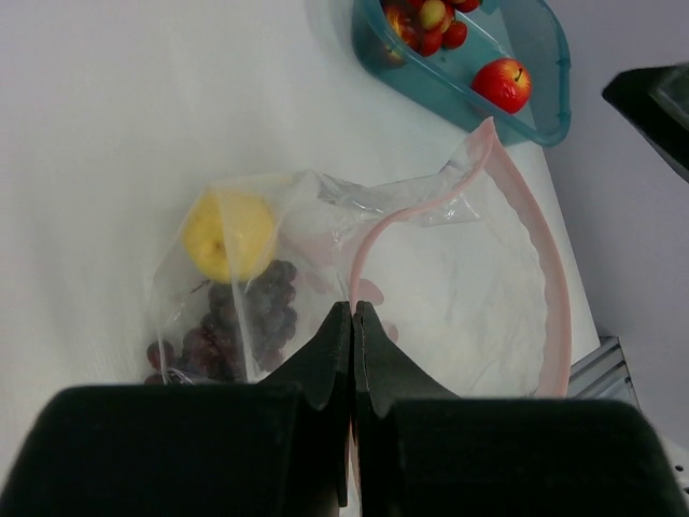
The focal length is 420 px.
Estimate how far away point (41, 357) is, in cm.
31.1
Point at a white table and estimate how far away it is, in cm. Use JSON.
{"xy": [109, 128], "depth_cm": 36.3}
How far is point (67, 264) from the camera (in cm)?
32.9
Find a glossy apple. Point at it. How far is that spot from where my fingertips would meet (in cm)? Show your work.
Where the fingertips would meet: at (352, 313), depth ≈ 14.9 cm
Glossy apple: at (504, 83), depth ≈ 56.6 cm
Ahead = object depth - fingertip depth = 56.6 - 14.9 = 41.7 cm
Right of the fingertips ≈ 20.8 cm
Down from the fingertips ≈ -25.7 cm
Total distance = sqrt(ahead^2 + right^2 + down^2) = sqrt(41.7^2 + 20.8^2 + (-25.7)^2) = 53.2 cm
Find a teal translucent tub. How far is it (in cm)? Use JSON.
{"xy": [558, 87], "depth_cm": 63.3}
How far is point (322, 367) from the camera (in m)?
0.088
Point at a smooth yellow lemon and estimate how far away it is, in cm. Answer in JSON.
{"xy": [227, 232], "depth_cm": 31.1}
